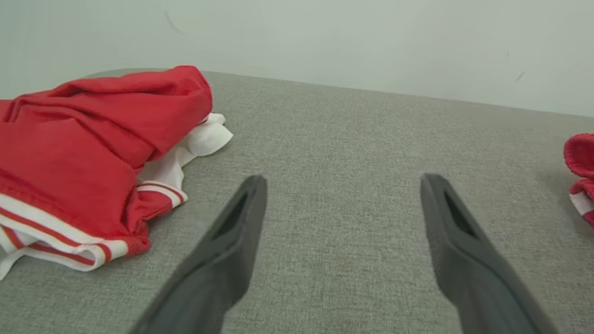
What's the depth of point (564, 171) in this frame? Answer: around 29.7 cm
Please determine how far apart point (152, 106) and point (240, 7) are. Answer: around 37.4 cm
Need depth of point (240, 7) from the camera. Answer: around 56.5 cm
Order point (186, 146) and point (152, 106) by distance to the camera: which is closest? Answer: point (152, 106)
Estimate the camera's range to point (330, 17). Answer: around 55.6 cm
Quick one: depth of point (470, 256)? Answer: around 7.4 cm
